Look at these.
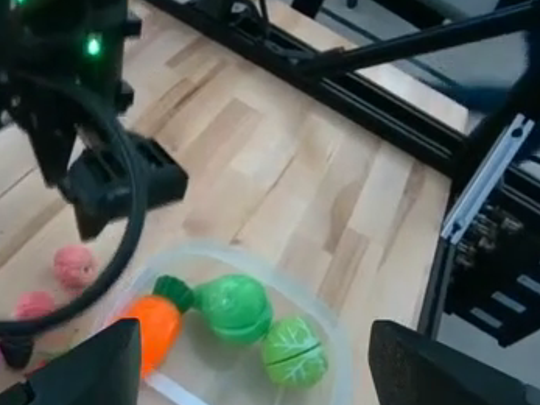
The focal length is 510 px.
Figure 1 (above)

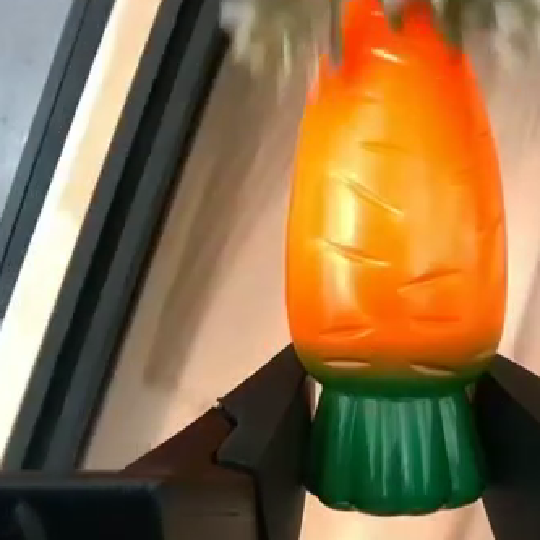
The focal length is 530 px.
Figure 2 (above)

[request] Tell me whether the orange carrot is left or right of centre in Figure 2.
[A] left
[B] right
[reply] [B]
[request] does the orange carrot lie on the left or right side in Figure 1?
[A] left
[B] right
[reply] [A]
